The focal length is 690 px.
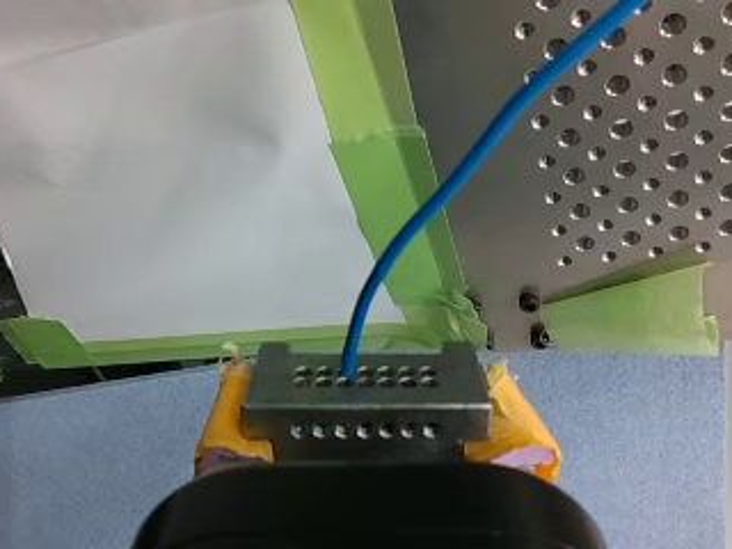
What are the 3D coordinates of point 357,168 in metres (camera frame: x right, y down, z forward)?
(-0.004, -0.050, 0.323)

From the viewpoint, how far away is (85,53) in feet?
1.032

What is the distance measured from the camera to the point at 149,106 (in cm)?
32.5

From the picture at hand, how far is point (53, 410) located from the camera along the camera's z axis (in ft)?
1.642

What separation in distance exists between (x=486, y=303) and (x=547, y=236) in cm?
5.7

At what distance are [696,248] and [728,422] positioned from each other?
21.2cm

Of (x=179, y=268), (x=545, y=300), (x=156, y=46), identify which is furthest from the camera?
(x=179, y=268)

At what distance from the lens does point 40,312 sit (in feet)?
1.549

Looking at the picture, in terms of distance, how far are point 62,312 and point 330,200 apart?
23.4 centimetres

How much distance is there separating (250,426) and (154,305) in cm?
33.8

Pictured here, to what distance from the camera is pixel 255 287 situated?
40.3cm

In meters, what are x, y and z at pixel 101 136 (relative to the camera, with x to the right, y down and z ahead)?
(-0.133, -0.070, 0.348)

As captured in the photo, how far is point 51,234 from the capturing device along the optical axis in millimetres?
415

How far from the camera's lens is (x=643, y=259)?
33.2 cm

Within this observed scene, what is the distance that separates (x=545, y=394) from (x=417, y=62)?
0.813 ft

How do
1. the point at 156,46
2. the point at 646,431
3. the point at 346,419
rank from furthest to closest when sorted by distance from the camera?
the point at 646,431, the point at 156,46, the point at 346,419

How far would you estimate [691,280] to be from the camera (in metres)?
0.333

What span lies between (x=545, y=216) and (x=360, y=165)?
89 mm

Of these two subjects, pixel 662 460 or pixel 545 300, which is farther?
pixel 662 460

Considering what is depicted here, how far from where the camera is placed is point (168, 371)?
18.98 inches

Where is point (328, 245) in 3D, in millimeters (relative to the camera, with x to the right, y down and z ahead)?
(-20, -15, 365)

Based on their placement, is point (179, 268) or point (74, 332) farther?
point (74, 332)

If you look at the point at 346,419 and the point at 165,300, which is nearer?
the point at 346,419
